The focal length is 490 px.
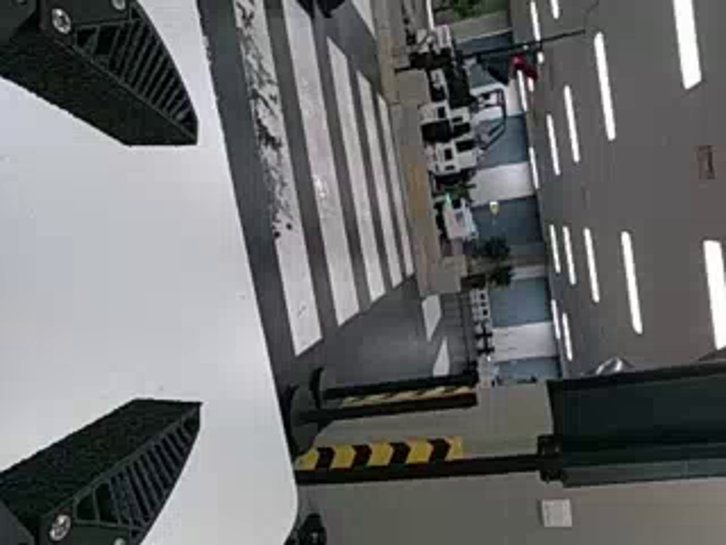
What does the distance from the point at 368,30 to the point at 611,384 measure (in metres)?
5.46

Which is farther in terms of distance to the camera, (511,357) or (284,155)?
(511,357)

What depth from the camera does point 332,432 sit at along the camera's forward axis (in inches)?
104.19

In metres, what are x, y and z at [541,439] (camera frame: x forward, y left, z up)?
(1.494, -0.547, -0.513)

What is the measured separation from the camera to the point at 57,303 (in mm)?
372

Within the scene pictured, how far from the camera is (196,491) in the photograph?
19.27 inches

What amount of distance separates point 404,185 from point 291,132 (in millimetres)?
3934

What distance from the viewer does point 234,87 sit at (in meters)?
2.34

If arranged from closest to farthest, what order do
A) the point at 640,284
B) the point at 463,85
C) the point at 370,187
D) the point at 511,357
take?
the point at 370,187 < the point at 640,284 < the point at 463,85 < the point at 511,357

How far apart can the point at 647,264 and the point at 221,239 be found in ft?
18.62

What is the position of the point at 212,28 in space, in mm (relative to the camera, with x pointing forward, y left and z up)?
(2208, 673, 1091)

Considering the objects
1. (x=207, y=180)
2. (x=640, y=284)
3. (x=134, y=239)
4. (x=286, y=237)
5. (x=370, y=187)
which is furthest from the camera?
(x=640, y=284)

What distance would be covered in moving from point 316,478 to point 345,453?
838 mm

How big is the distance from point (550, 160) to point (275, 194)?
31.911 feet

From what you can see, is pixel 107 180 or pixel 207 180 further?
pixel 207 180

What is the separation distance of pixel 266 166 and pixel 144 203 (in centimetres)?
216.0

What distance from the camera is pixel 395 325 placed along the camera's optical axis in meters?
4.97

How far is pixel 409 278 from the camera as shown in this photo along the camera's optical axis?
600.7 centimetres

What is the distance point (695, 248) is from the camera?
393.2cm

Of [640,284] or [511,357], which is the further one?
[511,357]

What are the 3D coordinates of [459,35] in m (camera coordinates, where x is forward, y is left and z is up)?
(14.080, -2.789, 6.868)

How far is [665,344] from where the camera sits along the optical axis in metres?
4.98

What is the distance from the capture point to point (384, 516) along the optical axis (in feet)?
7.81
